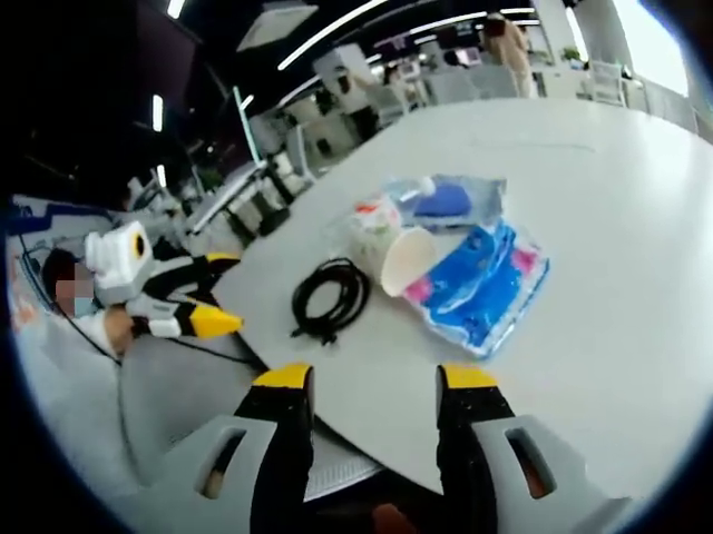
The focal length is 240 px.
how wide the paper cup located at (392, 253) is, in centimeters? Looks like 6.2 cm.
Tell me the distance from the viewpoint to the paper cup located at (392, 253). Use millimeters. Estimated at 222 mm.
